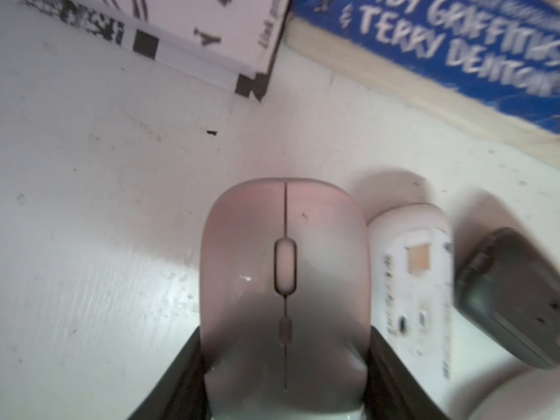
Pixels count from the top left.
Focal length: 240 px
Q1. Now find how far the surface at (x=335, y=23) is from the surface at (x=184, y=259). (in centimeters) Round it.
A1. 12 centimeters

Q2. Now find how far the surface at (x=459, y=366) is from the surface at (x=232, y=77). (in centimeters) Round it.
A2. 23 centimeters

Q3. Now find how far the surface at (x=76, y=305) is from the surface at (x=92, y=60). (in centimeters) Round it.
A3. 11 centimeters

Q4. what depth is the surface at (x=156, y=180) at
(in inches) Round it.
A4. The camera is 5 inches from the surface at (x=156, y=180).

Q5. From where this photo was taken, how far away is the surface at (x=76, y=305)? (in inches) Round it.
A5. I'd say 5 inches.

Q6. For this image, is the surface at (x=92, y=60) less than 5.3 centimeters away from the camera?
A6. no

